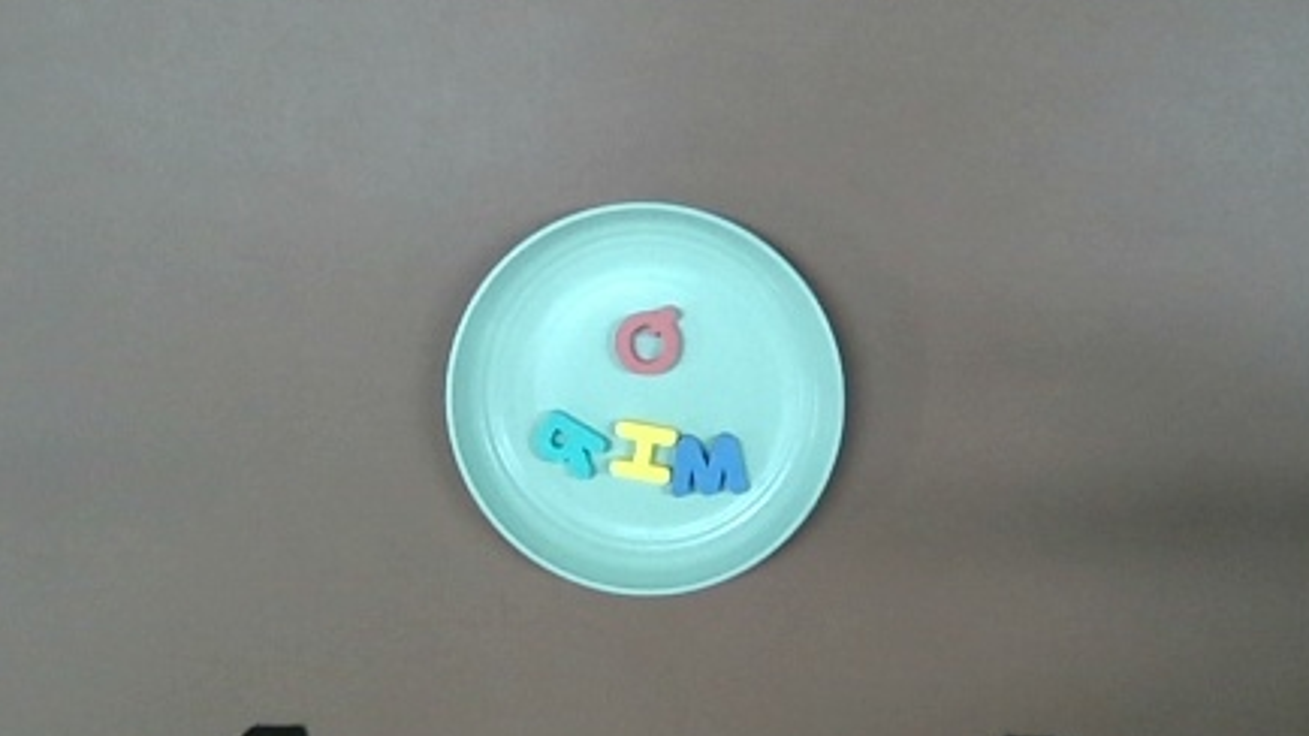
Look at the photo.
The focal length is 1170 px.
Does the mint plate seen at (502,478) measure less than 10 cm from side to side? no
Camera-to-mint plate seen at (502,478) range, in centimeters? roughly 60.4 cm
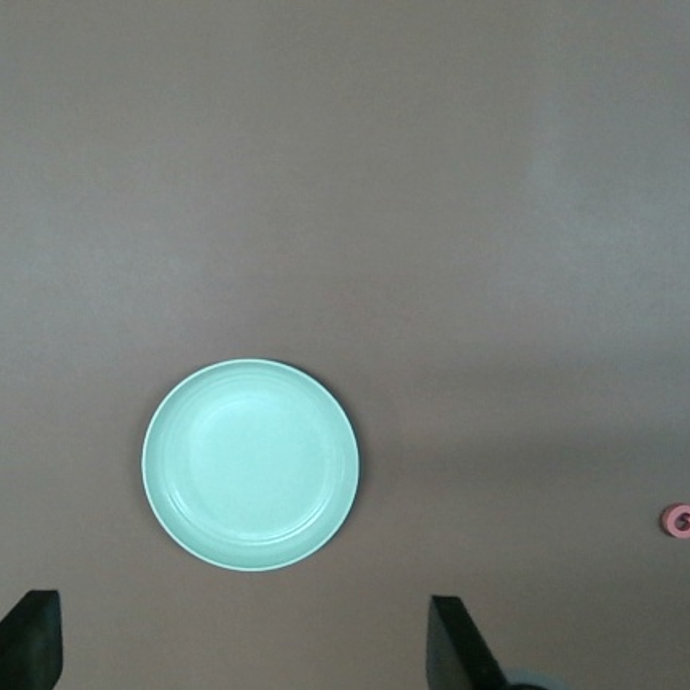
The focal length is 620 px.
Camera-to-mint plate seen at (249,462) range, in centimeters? roughly 59.1 cm
